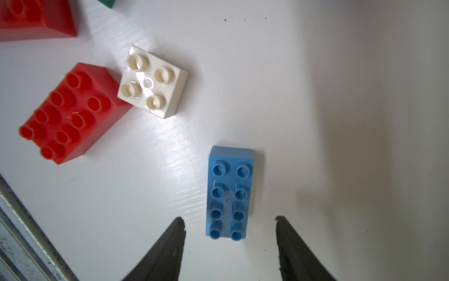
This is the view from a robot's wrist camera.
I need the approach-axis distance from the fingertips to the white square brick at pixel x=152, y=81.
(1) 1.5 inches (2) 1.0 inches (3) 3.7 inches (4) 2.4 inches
1
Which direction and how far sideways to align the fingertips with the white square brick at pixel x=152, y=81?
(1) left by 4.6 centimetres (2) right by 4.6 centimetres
1
